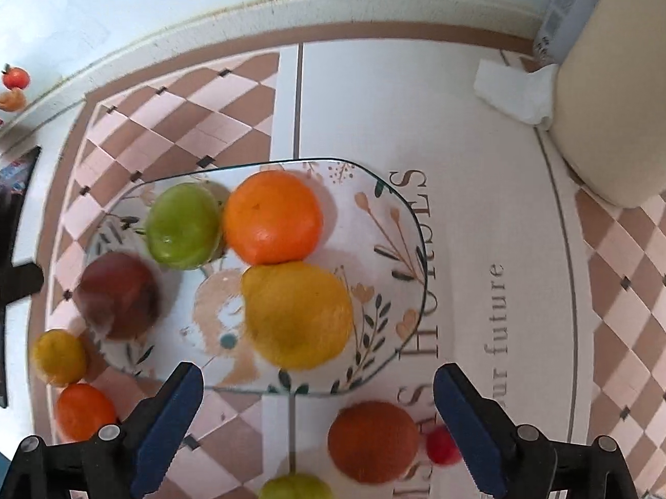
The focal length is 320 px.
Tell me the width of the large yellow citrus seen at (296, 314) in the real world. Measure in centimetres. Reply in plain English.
5.7 centimetres wide.

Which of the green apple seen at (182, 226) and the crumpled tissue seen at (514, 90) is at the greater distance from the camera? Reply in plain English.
It's the crumpled tissue.

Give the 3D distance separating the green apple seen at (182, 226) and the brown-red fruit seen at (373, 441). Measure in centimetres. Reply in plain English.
Just about 17.1 centimetres.

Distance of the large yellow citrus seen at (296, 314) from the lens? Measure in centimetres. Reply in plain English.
15.8 centimetres or so.

